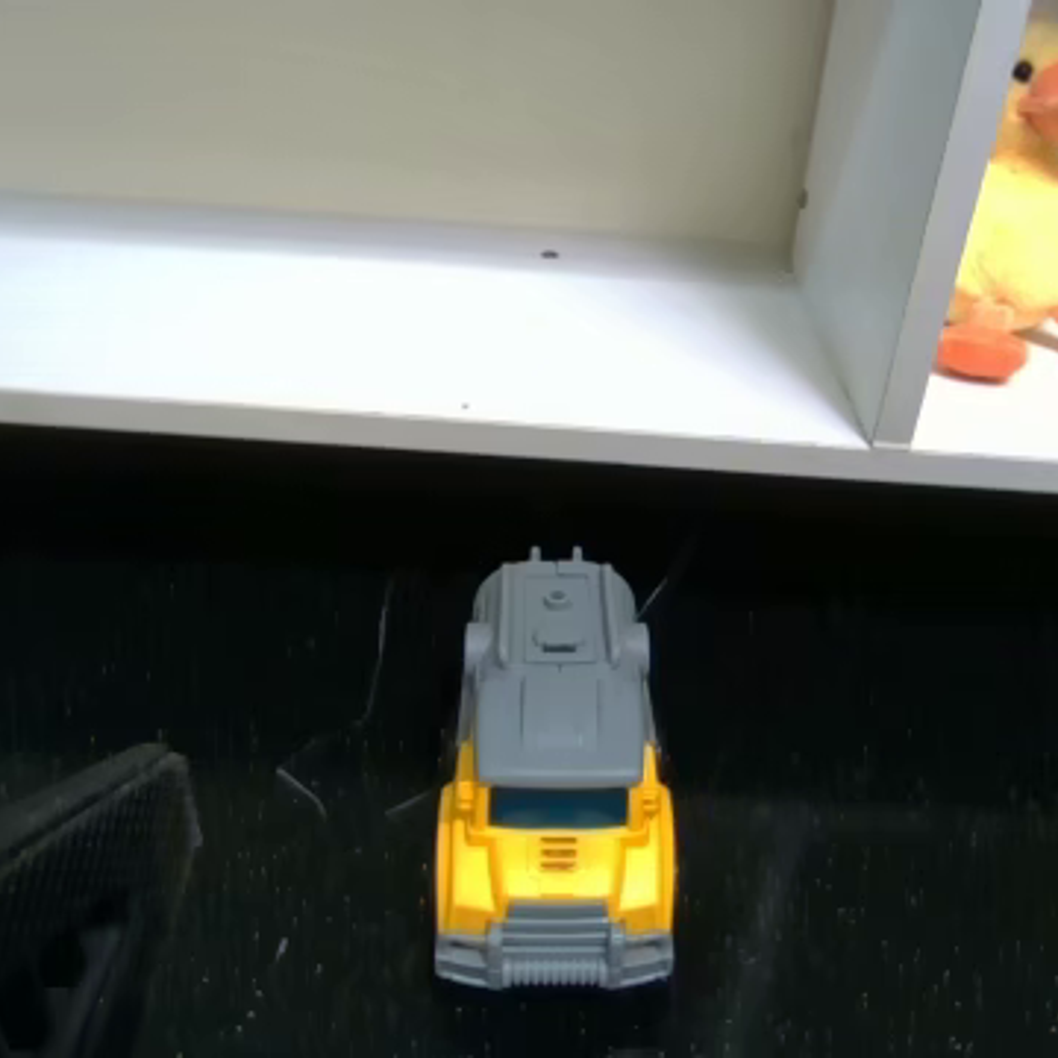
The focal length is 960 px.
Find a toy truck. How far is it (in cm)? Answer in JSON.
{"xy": [556, 856], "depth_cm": 21.4}
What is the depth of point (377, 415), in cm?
29.5
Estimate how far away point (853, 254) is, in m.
0.331
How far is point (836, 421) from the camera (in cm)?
31.0
